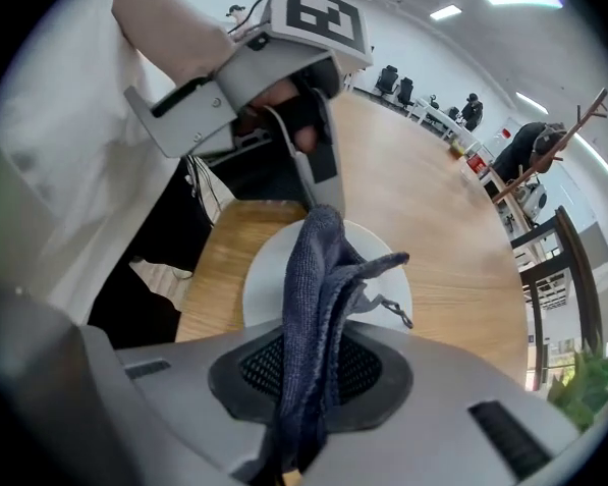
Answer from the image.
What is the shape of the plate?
Round.
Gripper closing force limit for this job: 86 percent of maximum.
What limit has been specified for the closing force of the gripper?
The closing force of the gripper is limited to 86 percent of maximum.
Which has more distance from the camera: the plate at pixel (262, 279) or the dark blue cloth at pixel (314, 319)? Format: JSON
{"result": "plate"}
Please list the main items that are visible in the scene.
Cloth, plate, wooden table, gripper, chairs, people, green plant.
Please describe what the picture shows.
A gripper holds a dark blue cloth over a white plate on a wooden table, with a person in white beside it and an open room with people and chairs in the background.
